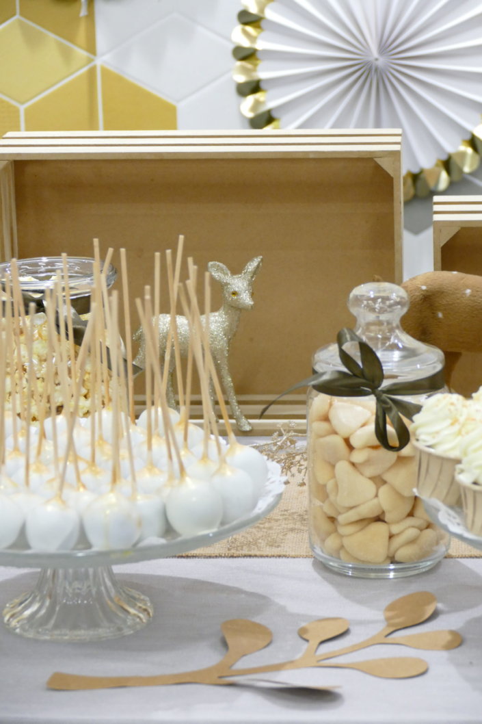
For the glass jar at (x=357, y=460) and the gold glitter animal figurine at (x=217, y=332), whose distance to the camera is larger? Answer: the gold glitter animal figurine
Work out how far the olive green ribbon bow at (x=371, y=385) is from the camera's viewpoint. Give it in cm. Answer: 89.5 centimeters
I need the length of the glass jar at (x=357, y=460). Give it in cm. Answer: 20.4 centimeters
